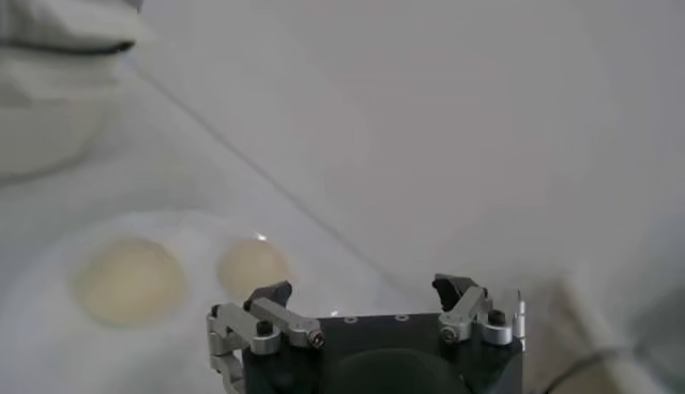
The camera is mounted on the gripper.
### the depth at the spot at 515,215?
about 53.8 cm

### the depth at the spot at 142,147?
about 50.2 cm

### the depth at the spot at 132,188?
about 43.2 cm

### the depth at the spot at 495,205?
about 54.2 cm

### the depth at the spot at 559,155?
about 49.4 cm

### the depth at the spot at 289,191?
about 63.8 cm

